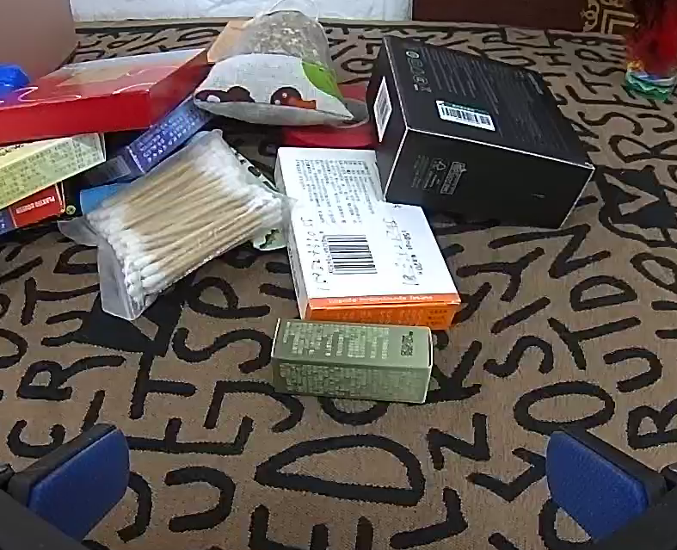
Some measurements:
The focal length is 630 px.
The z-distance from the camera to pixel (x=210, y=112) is 13.5 inches.
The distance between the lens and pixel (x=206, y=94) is 13.1 inches.
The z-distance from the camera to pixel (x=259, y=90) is 13.3 inches.
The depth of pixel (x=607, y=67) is 18.2 inches.
